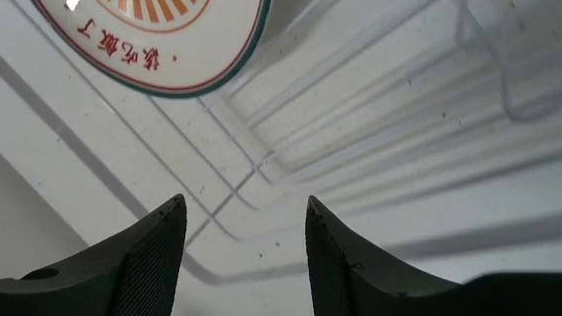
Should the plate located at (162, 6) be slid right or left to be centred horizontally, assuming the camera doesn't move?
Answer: right
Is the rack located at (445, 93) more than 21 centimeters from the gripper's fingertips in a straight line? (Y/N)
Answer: N
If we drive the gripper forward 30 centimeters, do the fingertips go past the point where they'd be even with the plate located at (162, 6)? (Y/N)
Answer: Y
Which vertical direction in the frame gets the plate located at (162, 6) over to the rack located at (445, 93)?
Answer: down
